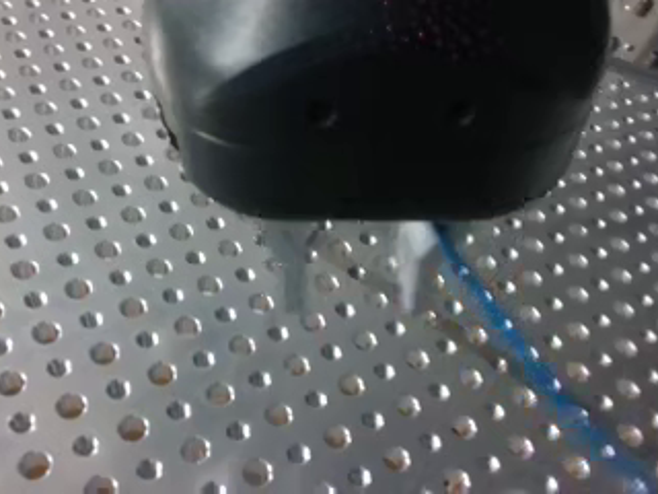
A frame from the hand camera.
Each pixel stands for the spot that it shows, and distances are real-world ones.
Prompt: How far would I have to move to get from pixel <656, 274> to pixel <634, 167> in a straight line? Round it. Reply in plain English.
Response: Between pixel <656, 274> and pixel <634, 167>, the distance is 8 centimeters.

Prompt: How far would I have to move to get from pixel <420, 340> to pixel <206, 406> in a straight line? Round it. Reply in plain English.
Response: Between pixel <420, 340> and pixel <206, 406>, the distance is 8 centimeters.

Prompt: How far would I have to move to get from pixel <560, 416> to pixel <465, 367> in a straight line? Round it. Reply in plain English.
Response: Between pixel <560, 416> and pixel <465, 367>, the distance is 4 centimeters.

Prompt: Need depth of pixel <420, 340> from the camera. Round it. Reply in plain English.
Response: In camera coordinates, pixel <420, 340> has a depth of 23 centimeters.

